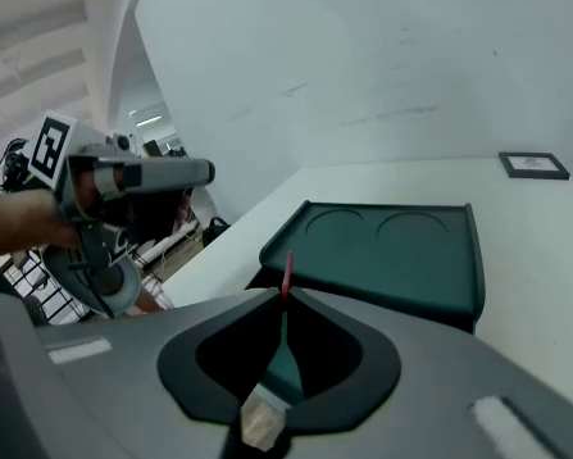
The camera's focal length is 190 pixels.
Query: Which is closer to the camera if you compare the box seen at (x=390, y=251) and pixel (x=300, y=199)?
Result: the box seen at (x=390, y=251)
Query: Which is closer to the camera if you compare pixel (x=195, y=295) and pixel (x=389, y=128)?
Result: pixel (x=195, y=295)
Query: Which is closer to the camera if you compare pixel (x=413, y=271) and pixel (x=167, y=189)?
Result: pixel (x=167, y=189)
